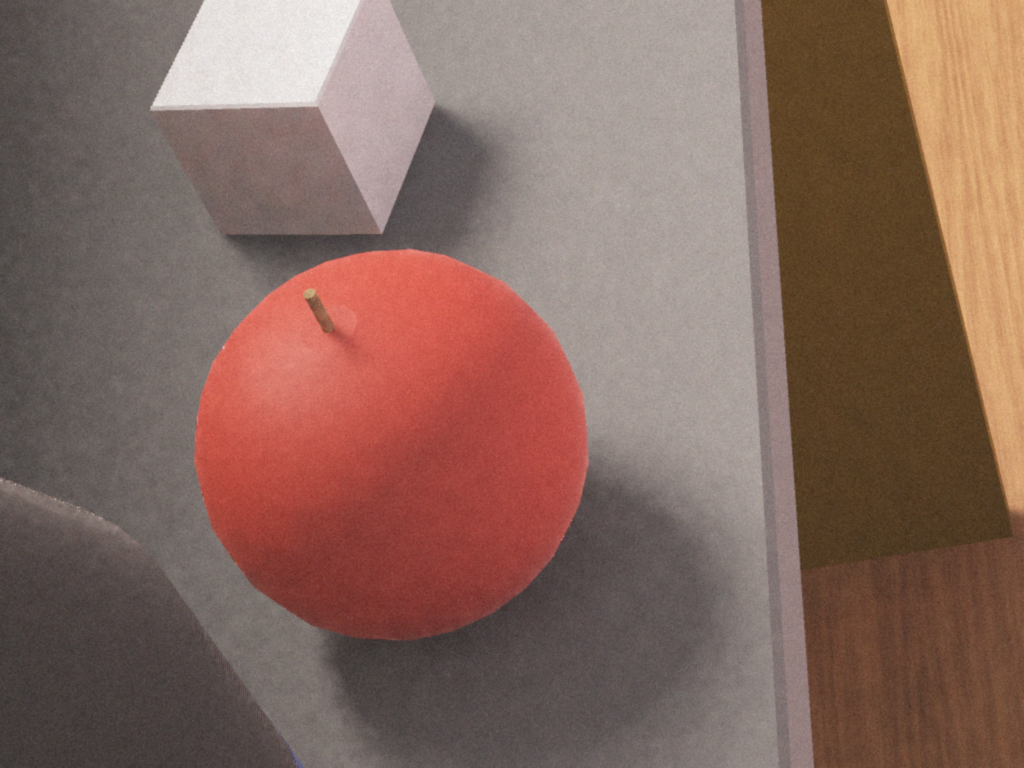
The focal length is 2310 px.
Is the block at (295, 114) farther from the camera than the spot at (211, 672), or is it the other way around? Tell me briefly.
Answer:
It would be the block at (295, 114).
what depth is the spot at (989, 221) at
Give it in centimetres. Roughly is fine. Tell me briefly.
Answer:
About 144 centimeters from the camera.
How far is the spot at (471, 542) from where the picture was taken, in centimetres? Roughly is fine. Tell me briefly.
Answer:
Approximately 44 centimeters.
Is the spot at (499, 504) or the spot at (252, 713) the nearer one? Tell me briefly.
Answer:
The spot at (252, 713), by the look of it.
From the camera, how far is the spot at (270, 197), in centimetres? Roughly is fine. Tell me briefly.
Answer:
I'd estimate 57 centimeters.
